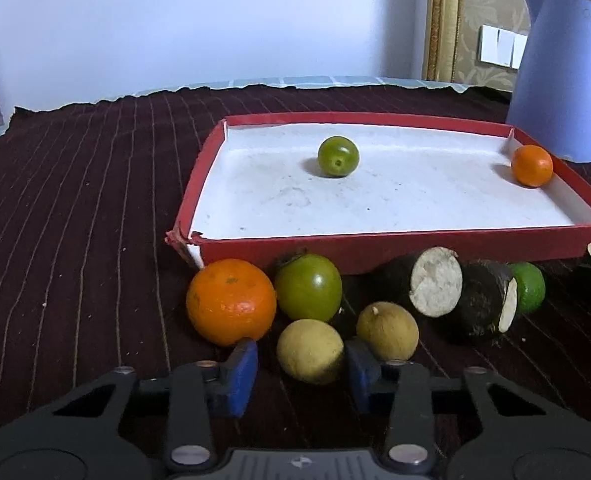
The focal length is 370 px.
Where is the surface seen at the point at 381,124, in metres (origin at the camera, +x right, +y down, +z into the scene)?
(0.082, -0.113, 0.343)

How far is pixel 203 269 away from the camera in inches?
6.93

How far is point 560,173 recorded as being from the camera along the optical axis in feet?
0.926

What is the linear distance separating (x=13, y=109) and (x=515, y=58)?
1.374m

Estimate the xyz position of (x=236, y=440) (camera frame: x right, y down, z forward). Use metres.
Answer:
(-0.023, 0.078, 0.129)

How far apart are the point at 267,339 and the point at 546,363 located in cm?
14.5

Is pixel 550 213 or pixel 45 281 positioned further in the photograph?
pixel 550 213

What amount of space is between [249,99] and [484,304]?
0.432 m

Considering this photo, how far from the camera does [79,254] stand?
0.224m

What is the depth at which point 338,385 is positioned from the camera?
0.494ft

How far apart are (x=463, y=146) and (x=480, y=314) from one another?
25.2 centimetres

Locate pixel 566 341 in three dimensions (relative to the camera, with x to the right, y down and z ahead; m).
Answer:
(0.151, 0.055, 0.160)

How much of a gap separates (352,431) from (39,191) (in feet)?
1.131

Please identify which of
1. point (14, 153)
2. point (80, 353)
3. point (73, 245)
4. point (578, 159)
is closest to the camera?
point (80, 353)

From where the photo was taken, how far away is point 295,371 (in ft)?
0.440

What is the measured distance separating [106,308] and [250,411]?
10.3 cm

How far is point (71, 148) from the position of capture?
385mm

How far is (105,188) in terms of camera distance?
0.298 m

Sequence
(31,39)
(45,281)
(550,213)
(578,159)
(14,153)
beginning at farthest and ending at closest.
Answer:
(31,39) → (14,153) → (578,159) → (550,213) → (45,281)

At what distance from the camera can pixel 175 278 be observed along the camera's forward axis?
20.8 cm

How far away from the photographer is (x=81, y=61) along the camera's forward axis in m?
0.784

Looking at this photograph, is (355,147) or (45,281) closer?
(45,281)

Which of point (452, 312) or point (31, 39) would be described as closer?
point (452, 312)
